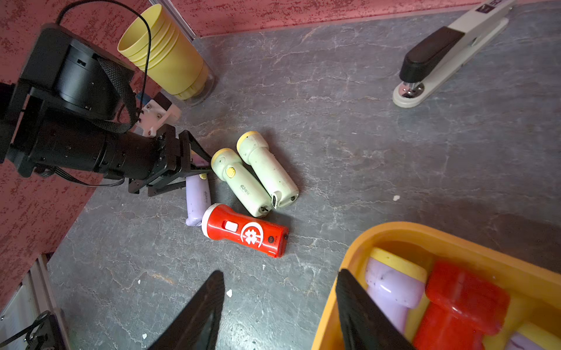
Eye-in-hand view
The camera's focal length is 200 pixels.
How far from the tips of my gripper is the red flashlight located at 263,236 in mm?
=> about 150 millimeters
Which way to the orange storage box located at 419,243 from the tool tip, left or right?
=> right
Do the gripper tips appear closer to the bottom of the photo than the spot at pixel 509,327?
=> no
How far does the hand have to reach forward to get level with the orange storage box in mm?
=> about 65 millimeters
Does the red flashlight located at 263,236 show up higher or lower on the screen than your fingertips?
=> higher
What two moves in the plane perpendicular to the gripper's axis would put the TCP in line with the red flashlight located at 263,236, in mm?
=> 17 millimeters left, 87 millimeters down
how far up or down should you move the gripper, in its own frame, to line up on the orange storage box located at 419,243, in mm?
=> 41 millimeters down
